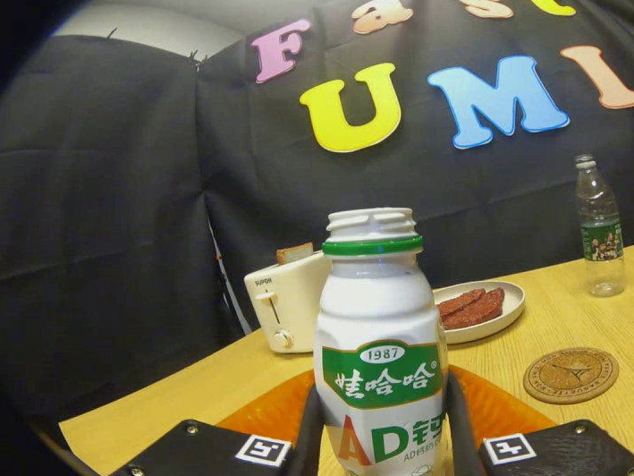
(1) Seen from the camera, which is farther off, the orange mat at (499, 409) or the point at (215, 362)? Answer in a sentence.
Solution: It would be the point at (215, 362).
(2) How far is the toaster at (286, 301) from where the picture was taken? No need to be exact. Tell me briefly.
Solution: Around 17 inches.
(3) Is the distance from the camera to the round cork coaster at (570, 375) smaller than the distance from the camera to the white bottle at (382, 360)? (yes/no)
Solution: no
